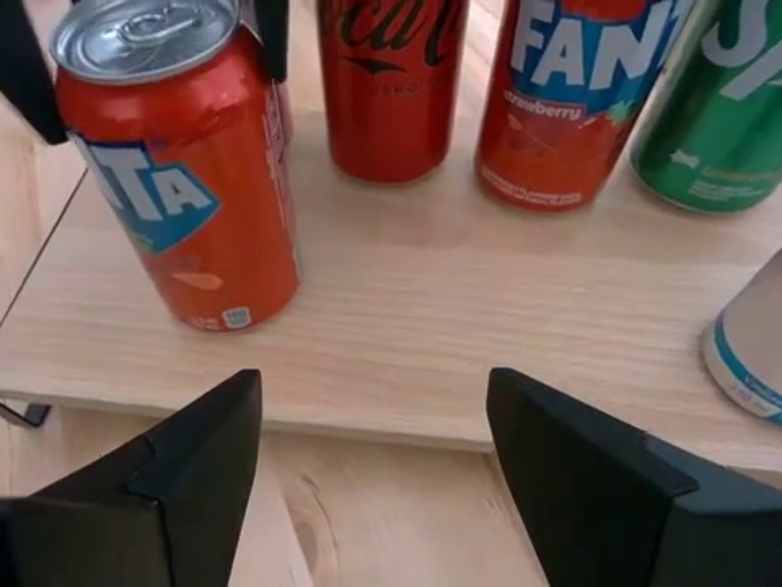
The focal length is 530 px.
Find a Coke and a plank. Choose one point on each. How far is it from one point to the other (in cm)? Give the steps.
Coke: at (383, 82), depth ≈ 22.2 cm
Plank: at (468, 341), depth ≈ 22.2 cm
Difference across the image ≈ 11.4 cm
Depth difference = 22.2 - 22.2 = 0.0 cm
Straight-line distance = √(difference across the image² + depth difference²) = √(11.4² + 0.0²) = 11.4 cm
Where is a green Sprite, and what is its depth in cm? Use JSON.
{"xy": [743, 98], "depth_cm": 20.3}
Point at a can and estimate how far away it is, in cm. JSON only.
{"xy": [181, 180], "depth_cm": 15.7}
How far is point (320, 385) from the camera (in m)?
0.215
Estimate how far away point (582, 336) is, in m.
0.218
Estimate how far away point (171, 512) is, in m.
0.061
